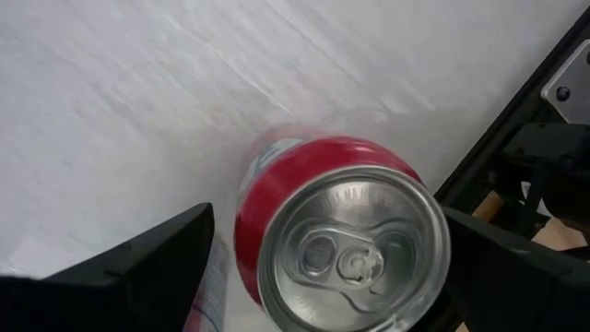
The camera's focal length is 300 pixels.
[request] Suppose the gripper doesn't move. Would the black frame rail at <545, 75> need to move left to come in line with it? Answer yes or no.
[reply] Yes
[request] The black frame rail at <545, 75> stays where it is. Does the upright red can at <346, 234> need to be moved left or right to reach it?
[reply] right
[request] Which is it for the upright red can at <346, 234> to reach the black frame rail at <545, 75>: farther from the camera, or closer to it?
[reply] farther
[request] If the goal is to widen the gap to the black frame rail at <545, 75>, should the gripper travel up or down in the image?
[reply] down
[request] quick one: in the image, would the black frame rail at <545, 75> go down or up to get to the upright red can at <346, 234>?
[reply] down
